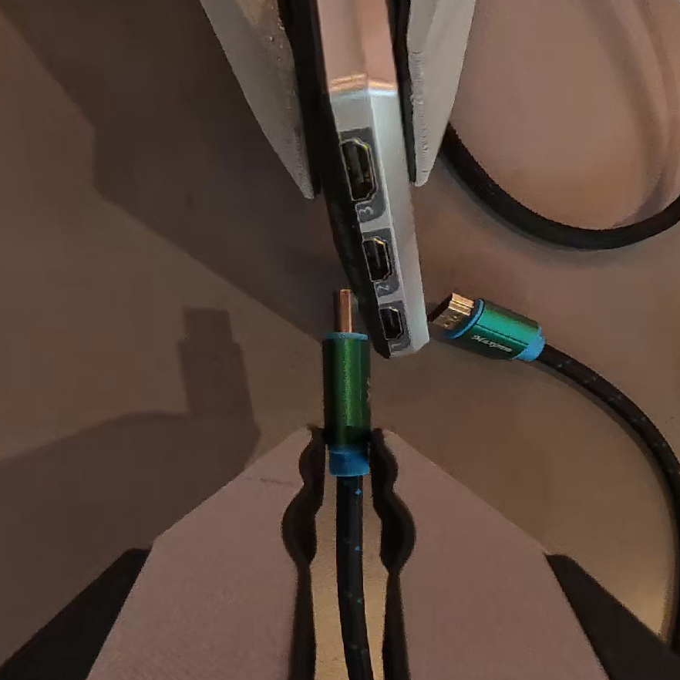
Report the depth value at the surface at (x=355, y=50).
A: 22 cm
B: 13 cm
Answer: B
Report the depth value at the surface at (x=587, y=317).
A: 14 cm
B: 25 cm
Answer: B
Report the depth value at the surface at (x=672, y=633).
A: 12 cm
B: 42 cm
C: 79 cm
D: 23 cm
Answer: D
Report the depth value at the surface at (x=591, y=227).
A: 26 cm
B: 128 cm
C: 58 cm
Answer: A
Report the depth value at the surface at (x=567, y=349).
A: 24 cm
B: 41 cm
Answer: A
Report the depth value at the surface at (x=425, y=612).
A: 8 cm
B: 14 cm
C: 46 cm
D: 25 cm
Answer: A
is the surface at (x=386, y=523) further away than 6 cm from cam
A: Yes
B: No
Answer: A
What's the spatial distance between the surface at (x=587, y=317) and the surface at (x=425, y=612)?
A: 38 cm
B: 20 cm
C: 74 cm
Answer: B
